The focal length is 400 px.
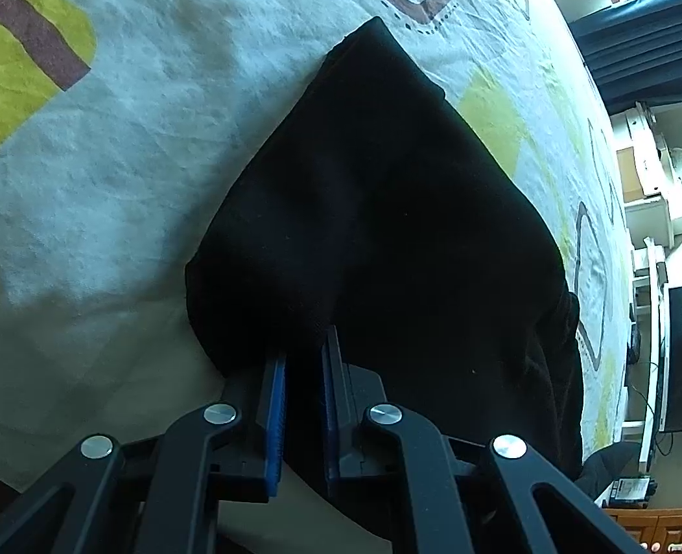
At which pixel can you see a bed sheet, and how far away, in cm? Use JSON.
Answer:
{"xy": [149, 33], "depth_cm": 11.0}

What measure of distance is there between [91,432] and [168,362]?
3.4 centimetres

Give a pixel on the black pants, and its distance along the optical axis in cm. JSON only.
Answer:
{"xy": [369, 221], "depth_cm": 16.2}

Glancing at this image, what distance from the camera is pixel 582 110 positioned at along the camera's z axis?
2.592ft

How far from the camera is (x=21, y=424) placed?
0.266ft

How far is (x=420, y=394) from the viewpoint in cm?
18.2

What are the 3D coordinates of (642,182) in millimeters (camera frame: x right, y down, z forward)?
(1982, -540, 1997)

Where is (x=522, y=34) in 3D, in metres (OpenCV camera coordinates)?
(0.297, -0.369, 0.497)

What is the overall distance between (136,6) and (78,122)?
5.4 centimetres

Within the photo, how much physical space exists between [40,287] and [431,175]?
167mm

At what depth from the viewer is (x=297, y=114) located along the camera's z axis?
142 millimetres

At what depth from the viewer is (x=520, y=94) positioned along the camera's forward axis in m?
0.399

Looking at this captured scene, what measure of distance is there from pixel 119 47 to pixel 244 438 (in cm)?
12.6

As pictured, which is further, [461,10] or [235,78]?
[461,10]

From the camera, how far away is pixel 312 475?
13.6 centimetres

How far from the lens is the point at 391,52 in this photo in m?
0.172

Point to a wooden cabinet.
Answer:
(681, 538)

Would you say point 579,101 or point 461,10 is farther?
point 579,101

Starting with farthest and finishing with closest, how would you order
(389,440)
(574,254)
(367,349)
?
(574,254), (367,349), (389,440)

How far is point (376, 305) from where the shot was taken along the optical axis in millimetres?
167
